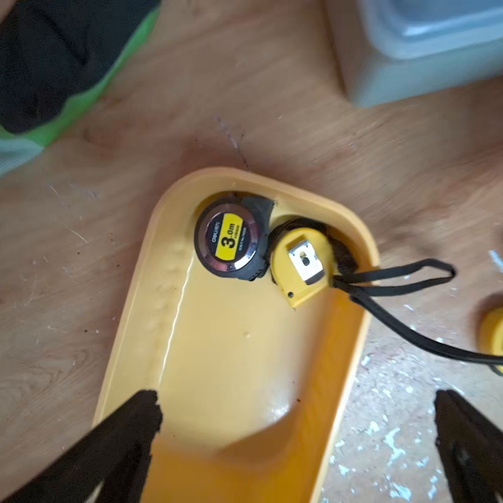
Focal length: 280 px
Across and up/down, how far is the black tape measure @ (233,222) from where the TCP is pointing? Correction is 4 centimetres to the left and 0 centimetres up.
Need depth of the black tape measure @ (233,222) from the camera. Looks like 22 centimetres.
